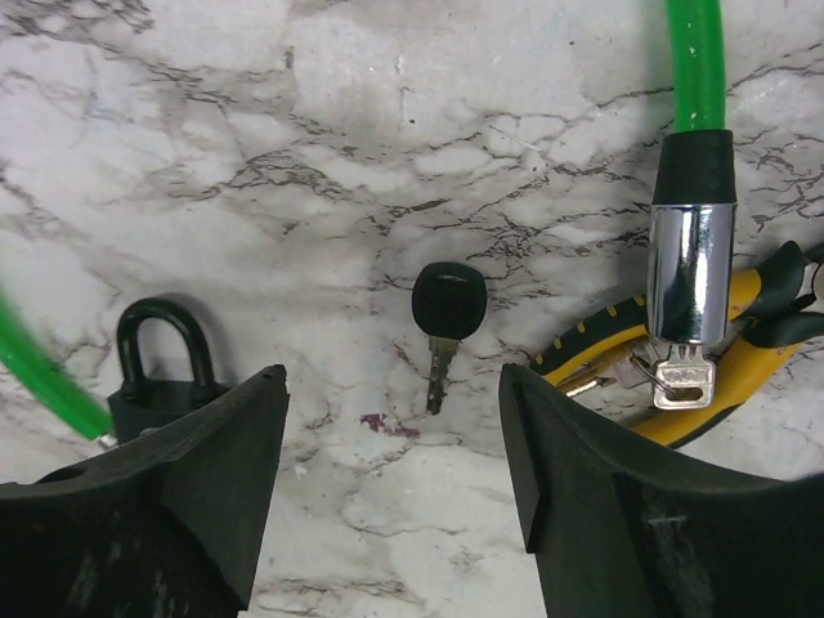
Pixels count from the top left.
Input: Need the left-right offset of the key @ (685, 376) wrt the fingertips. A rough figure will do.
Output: 9 centimeters to the right.
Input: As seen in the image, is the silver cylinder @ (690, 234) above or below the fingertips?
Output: Above.
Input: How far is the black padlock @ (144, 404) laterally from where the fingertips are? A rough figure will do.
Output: 10 centimeters to the left.
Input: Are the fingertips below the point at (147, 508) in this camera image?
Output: No.
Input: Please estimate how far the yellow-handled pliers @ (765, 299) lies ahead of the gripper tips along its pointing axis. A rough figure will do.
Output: 2 centimeters.
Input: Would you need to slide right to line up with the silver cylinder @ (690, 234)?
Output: Yes.
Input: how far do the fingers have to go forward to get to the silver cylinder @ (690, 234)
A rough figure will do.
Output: 2 centimeters.
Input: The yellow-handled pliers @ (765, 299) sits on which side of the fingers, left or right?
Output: Right.
